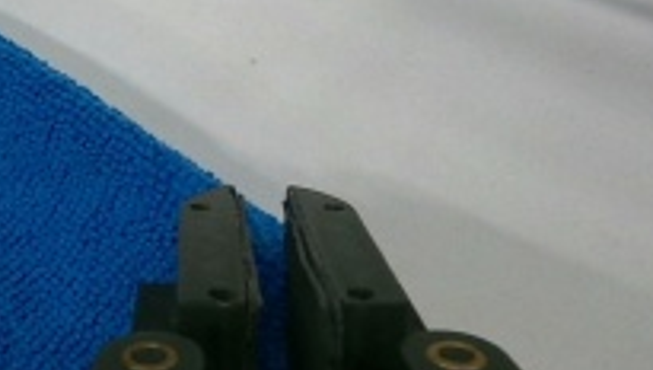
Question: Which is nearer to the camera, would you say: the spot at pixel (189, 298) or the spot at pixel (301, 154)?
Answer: The spot at pixel (189, 298)

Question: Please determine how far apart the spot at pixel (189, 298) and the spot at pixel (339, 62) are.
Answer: 75 mm

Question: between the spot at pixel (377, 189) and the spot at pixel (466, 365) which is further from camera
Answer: The spot at pixel (377, 189)

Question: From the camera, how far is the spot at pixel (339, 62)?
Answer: 136 mm

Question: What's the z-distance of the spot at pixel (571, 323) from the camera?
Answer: 111 mm

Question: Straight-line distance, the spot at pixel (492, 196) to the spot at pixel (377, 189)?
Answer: 19 mm

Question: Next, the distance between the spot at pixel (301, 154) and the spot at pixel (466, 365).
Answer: 67 mm

